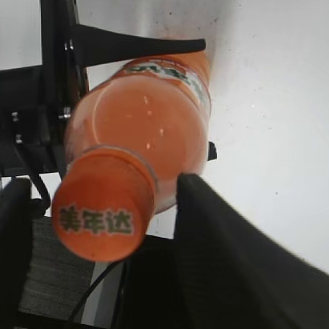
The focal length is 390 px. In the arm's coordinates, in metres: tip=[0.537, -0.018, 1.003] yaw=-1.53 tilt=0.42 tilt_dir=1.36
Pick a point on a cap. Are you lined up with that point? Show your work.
Cap: at (103, 221)
Spot straight below the gripper: (104, 204)
Error right in the picture ~ 0.004 m
Error up in the picture ~ 0.003 m
Picture right, in the arm's axes = (cos(yaw), sin(yaw)) = (cos(-1.53), sin(-1.53)) = (0.041, -0.999)
Picture up, in the arm's axes = (-sin(yaw), cos(yaw)) = (0.999, 0.041)
Move = error right * picture right + error up * picture up = 0.004 * (0.041, -0.999) + 0.003 * (0.999, 0.041) = (0.003, -0.004) m
Goal = tip + move = (0.537, -0.018) + (0.003, -0.004) = (0.540, -0.022) m
Length of the move = sqrt(0.003**2 + (-0.004)**2) = 0.005 m
Lined up (within 0.02 m)? 0.005 < 0.02, so yes
